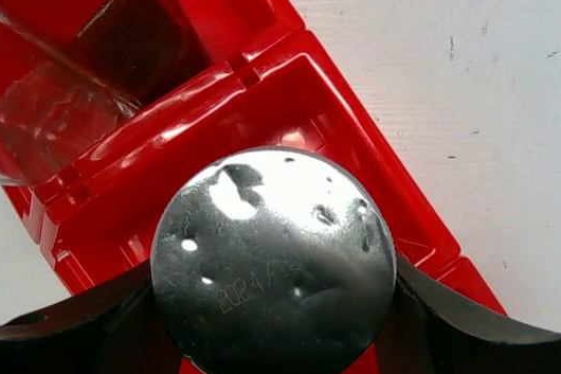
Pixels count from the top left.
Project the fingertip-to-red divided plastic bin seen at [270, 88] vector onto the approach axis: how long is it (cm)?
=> 7.7 centimeters
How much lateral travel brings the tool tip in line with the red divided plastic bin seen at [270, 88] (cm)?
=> left by 0.8 centimeters
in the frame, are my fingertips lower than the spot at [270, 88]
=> yes
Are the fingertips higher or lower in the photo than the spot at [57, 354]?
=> higher
